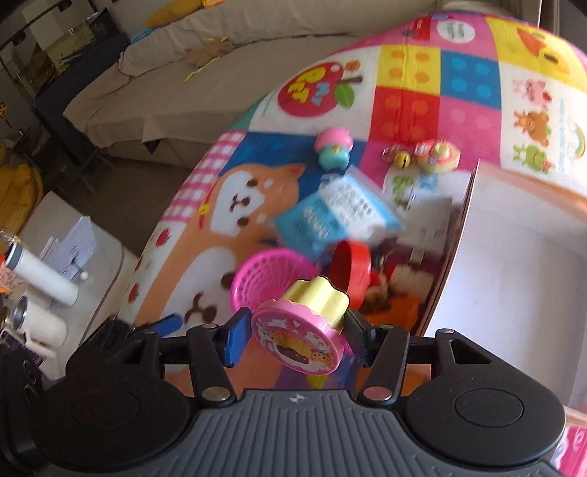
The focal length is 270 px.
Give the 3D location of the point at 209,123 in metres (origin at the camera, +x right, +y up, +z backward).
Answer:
(-0.296, 0.422, -0.833)

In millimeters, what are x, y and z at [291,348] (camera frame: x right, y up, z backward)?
(-3, -50, -131)

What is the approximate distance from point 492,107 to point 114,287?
2.663 feet

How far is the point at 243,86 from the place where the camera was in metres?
0.779

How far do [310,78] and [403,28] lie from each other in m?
0.212

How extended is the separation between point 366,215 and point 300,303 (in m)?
0.151

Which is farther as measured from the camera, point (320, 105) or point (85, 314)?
point (85, 314)

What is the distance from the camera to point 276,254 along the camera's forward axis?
257 millimetres

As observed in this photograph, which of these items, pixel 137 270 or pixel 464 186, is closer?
pixel 464 186

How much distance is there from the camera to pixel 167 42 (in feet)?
4.090

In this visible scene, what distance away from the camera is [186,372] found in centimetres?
25.3

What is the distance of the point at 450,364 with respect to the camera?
65 millimetres

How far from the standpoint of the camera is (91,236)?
634 millimetres

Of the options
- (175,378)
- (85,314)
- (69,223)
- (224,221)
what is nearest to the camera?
(175,378)

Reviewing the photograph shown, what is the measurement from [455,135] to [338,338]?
352 mm

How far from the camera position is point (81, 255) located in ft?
1.980

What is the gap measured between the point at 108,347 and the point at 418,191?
1.166 feet

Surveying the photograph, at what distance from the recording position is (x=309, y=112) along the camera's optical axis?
0.394 m

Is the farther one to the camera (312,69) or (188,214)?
(312,69)

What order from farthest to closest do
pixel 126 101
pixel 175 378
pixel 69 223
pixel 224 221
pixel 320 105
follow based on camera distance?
pixel 126 101, pixel 69 223, pixel 320 105, pixel 224 221, pixel 175 378

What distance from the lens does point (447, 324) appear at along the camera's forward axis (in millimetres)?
217

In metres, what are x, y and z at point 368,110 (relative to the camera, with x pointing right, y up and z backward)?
(0.107, 0.204, -0.362)

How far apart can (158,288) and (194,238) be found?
0.082m
